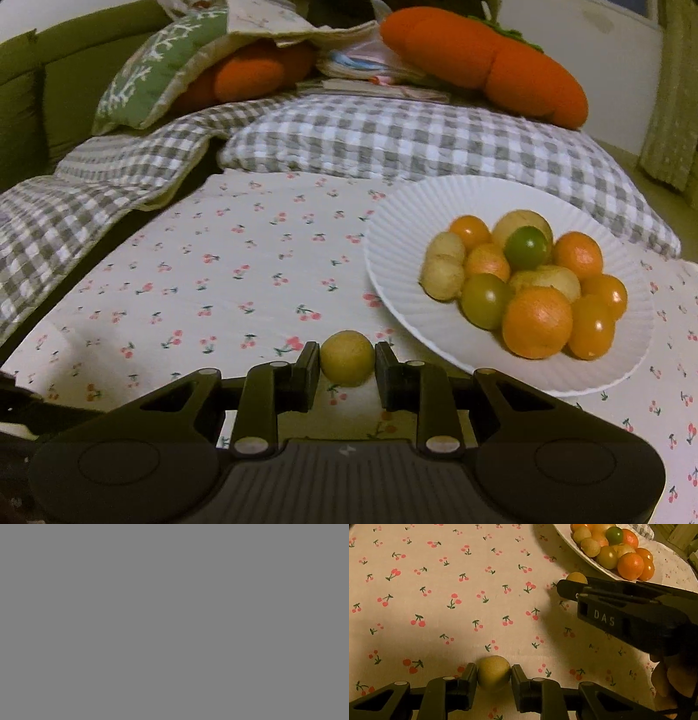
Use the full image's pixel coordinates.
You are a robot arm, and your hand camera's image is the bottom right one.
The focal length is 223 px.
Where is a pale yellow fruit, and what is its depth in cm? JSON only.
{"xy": [494, 672], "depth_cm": 14.7}
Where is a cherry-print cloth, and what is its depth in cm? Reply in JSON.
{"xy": [428, 593], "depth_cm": 21.9}
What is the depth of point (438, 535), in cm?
26.9
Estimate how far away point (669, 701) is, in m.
0.124
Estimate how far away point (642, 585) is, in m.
0.175
